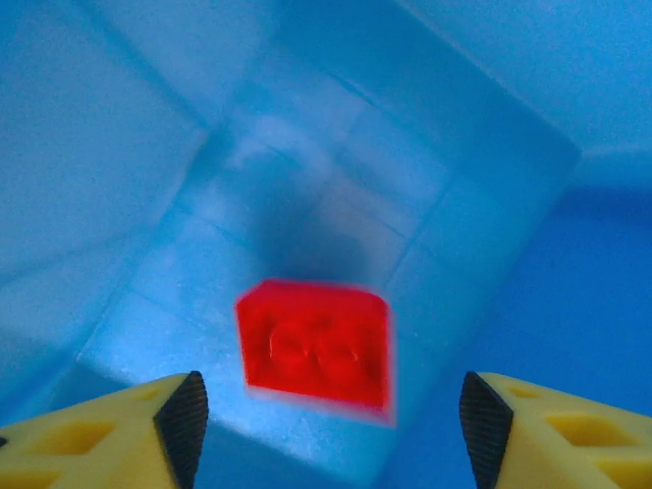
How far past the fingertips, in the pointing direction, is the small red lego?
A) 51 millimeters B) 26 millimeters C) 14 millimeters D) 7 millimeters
B) 26 millimeters
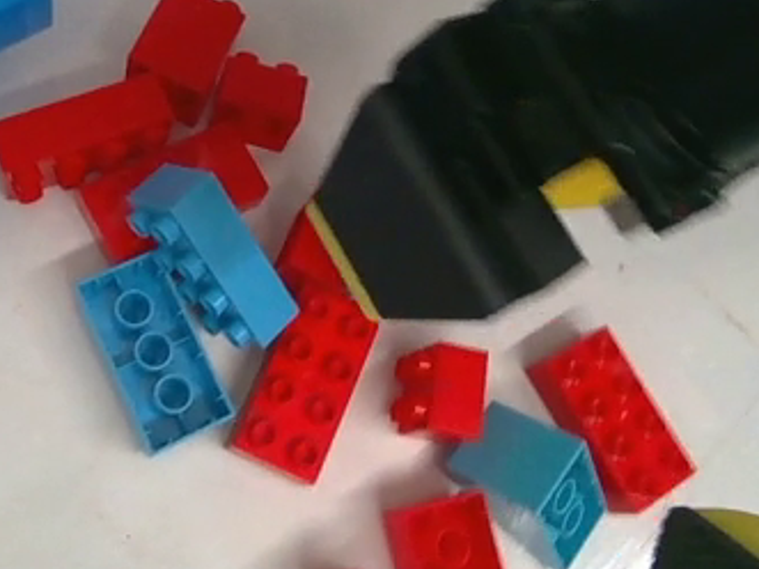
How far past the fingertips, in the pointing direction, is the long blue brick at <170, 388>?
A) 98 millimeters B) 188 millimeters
B) 188 millimeters
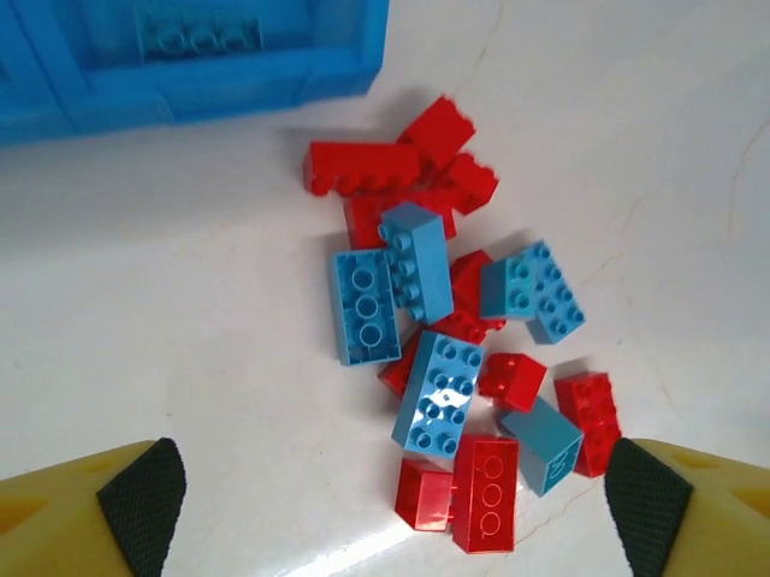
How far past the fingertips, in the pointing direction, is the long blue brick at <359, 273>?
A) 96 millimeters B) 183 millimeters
B) 183 millimeters
